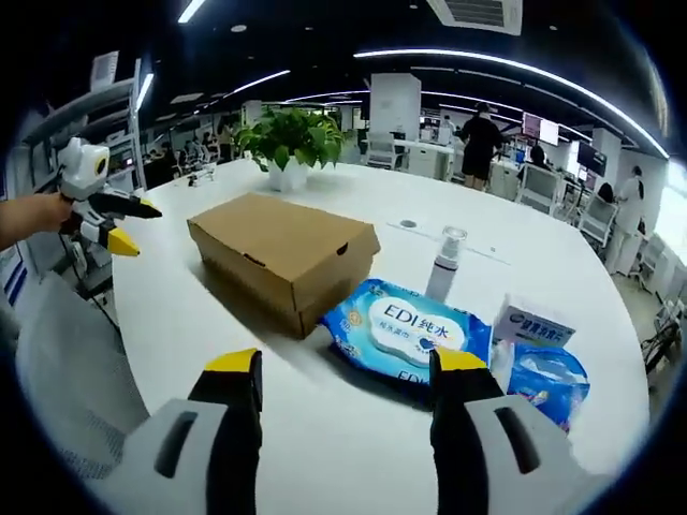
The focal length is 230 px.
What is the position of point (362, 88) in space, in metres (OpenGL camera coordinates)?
(0.477, 4.388, -4.835)

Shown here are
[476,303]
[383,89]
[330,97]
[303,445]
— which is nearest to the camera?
[303,445]

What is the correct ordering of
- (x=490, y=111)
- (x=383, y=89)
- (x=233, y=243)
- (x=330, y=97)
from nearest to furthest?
(x=233, y=243), (x=490, y=111), (x=383, y=89), (x=330, y=97)

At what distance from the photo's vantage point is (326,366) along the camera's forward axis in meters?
0.224

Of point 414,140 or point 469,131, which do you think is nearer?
point 469,131

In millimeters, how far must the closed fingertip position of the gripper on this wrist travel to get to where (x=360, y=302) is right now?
130

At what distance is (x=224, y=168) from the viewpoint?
1.345m

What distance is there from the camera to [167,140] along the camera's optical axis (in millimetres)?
4233

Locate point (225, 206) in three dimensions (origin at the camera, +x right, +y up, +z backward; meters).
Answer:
(-0.223, 0.089, -0.379)

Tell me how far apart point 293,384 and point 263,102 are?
714.5 centimetres

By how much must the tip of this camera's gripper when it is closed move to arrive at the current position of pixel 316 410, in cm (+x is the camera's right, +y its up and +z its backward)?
(-3.8, -9.6, -5.1)

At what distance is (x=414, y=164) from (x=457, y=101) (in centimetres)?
383.1

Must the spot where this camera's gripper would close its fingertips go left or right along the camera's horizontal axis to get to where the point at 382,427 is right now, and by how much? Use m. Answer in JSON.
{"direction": "right", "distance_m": 0.024}

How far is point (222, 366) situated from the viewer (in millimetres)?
81

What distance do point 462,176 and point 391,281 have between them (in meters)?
2.839

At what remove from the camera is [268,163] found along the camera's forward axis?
709mm

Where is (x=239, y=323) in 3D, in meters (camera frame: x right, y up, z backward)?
(-0.139, -0.093, -0.269)

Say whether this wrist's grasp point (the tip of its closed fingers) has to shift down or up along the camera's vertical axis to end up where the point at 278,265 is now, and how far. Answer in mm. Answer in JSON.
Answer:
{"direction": "up", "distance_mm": 43}

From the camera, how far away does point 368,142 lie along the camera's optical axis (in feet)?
10.569

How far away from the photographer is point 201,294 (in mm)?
310

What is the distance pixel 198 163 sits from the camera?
4.764 m

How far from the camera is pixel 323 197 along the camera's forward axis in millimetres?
693

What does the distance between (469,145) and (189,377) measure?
2.891 metres

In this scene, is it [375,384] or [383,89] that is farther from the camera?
[383,89]

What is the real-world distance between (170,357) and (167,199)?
98.0 centimetres

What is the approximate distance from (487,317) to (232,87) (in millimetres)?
6986

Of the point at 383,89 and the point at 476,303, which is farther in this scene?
the point at 383,89
